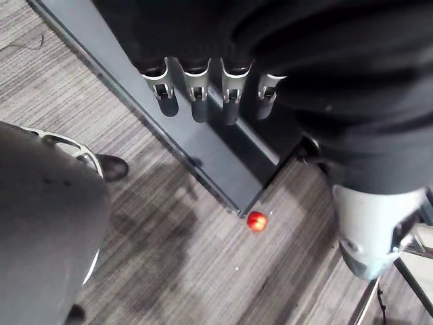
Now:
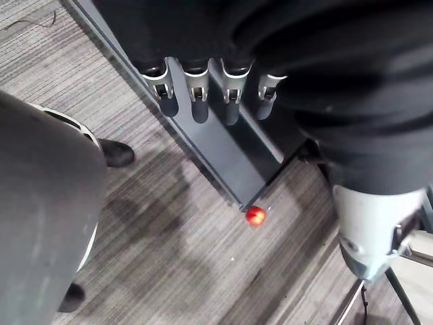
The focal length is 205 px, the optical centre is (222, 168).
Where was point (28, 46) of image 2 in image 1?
[18, 69]
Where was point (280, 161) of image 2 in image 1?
[275, 163]
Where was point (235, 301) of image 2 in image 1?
[243, 313]
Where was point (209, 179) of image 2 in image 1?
[206, 187]
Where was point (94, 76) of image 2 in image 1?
[84, 93]
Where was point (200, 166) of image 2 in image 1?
[195, 175]
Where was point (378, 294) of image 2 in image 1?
[396, 296]
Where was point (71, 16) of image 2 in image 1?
[58, 37]
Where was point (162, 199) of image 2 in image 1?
[159, 210]
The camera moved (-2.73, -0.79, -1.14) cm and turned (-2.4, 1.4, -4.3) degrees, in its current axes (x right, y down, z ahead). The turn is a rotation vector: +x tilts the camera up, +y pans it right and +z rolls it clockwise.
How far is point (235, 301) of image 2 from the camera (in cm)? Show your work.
In image 1: (243, 313)
Lens distortion: small
Corrected for the turn = (243, 313) rotated by (2.4, -1.4, 4.3) degrees = (227, 301)
Disparity in x = 227 - 235 = -8 px, too small to triangulate
Depth ≈ 70.0 cm
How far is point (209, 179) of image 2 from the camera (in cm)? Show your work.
In image 1: (206, 187)
Lens distortion: small
Corrected for the turn = (206, 187) rotated by (2.4, -1.4, 4.3) degrees = (200, 177)
Disparity in x = 200 - 209 = -9 px, too small to triangulate
Depth ≈ 65.0 cm
